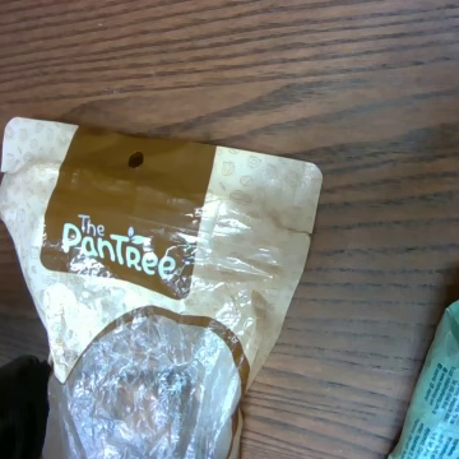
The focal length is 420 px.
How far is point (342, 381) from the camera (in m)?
0.18
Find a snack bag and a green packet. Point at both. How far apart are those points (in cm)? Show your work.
Snack bag: pixel (161, 225), depth ≈ 16.9 cm
Green packet: pixel (436, 437), depth ≈ 14.9 cm
Gap in the image plane ≈ 13.1 cm
Depth gap = 16.9 - 14.9 = 2.0 cm
Total distance = sqrt(gap in the image plane^2 + depth gap^2) = sqrt(13.1^2 + 2.0^2) = 13.3 cm
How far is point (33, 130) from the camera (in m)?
0.20
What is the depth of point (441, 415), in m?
0.15
